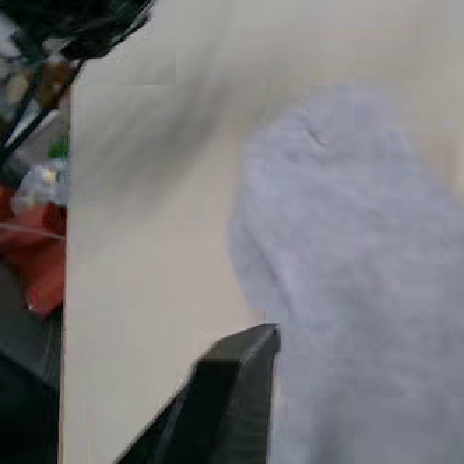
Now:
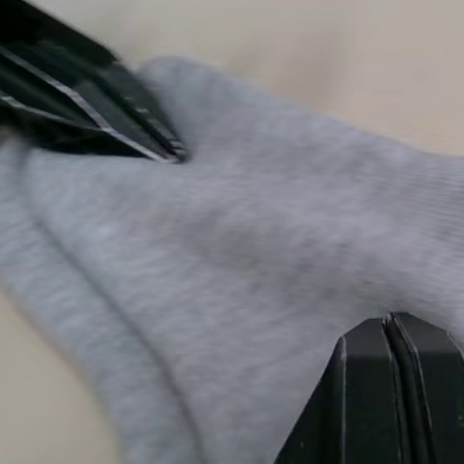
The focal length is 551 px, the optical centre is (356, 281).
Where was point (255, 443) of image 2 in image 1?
[370, 411]
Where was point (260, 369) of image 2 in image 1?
[375, 365]
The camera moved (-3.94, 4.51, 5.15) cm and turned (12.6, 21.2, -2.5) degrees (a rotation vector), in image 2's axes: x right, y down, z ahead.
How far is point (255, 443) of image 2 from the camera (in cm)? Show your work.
In image 1: (370, 411)
Lens distortion: small
With the camera's turn undone = (370, 411) rotated by (-12.6, -21.2, 2.5) degrees = (139, 559)
Disparity in x = 139 - 255 = -116 px
Pixels from centre = 139 - 356 = -217 px
Depth = (focal length * move right - pixels from centre * move ahead) / disparity = (551 * (-3.94) - (-217) * 5.15) / (-116) = (-2170.94 - (-1117.55)) / (-116) = -1053.39 / (-116) = 9.1 cm
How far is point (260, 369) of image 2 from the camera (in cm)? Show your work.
In image 1: (375, 365)
Lens distortion: small
With the camera's turn undone = (375, 365) rotated by (-12.6, -21.2, 2.5) degrees = (150, 502)
Disparity in y = 502 - 369 = 133 px
Pixels from centre = 502 - 281 = 221 px
Depth = (focal length * move down - pixels from centre * move ahead) / disparity = (551 * 4.51 - 221 * 5.15) / 133 = (2485.01 - 1138.15) / 133 = 1346.86 / 133 = 10.1 cm
